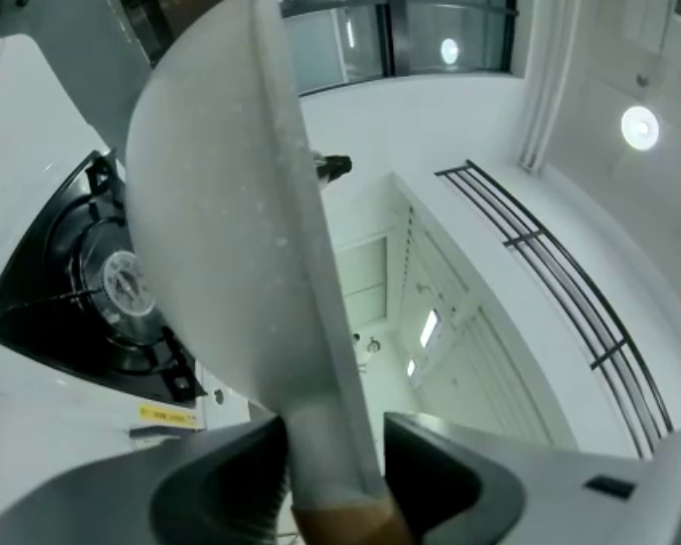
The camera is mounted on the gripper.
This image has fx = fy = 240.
Along the camera's viewing axis, point (371, 165) is 2.98 meters out.
Along the camera's viewing axis, point (387, 138) is 2.76 meters out.
Along the camera's viewing axis, point (358, 323) is 6.15 meters out.
